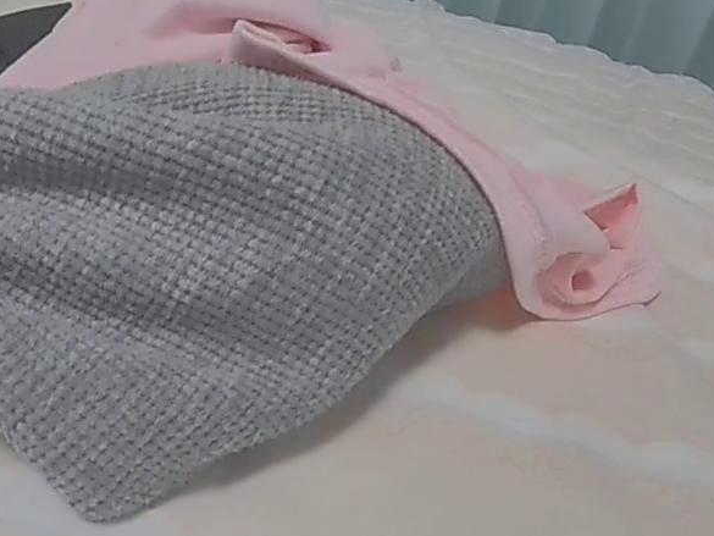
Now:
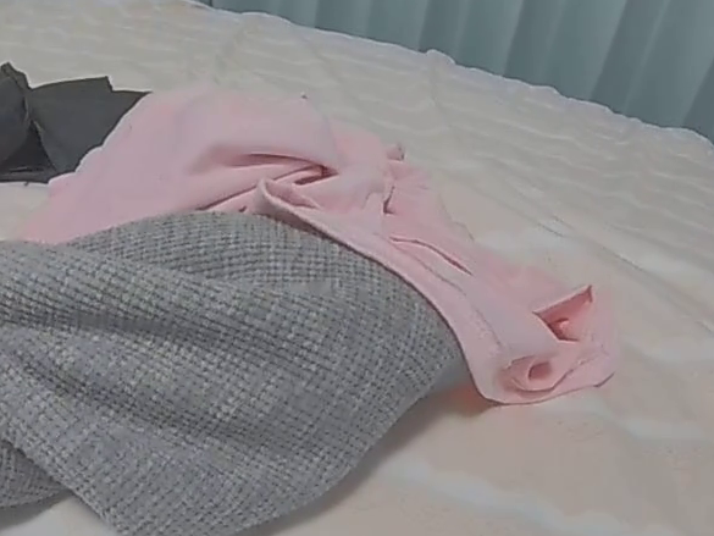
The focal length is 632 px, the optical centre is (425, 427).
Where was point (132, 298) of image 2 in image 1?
[57, 135]
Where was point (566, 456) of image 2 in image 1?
[623, 377]
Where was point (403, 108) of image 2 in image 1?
[395, 40]
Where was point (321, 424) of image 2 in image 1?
[320, 309]
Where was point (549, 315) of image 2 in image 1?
[592, 213]
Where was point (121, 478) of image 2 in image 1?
[30, 377]
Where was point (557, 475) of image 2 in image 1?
[615, 398]
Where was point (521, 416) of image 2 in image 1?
[564, 333]
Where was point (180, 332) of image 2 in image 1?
[122, 182]
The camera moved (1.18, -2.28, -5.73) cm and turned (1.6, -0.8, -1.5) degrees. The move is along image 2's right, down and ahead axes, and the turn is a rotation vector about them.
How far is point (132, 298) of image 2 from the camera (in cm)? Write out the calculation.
Same point in image 1: (57, 135)
Lens distortion: too large to triangulate
Depth ≈ 17.7 cm
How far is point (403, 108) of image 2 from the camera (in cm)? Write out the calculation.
Same point in image 1: (395, 40)
Lens distortion: too large to triangulate
Depth ≈ 61.2 cm
